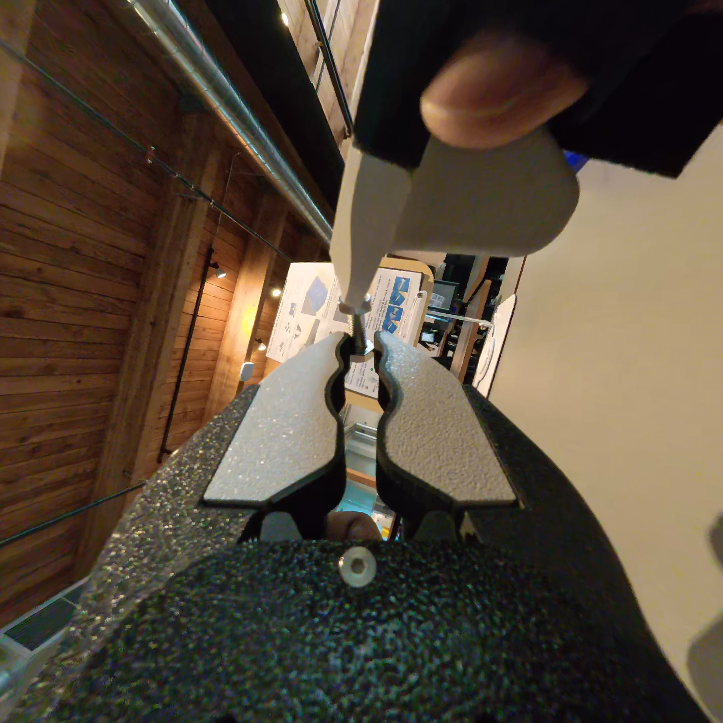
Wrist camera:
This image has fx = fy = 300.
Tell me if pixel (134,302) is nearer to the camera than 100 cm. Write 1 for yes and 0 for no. 0
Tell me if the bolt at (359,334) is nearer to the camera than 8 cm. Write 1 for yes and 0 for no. 0
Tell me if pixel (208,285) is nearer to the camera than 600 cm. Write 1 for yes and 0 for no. 1
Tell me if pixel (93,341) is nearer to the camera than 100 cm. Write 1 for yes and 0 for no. 0
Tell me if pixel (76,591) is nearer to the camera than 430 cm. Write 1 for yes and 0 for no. 1
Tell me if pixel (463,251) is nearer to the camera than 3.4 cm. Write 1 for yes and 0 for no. 0
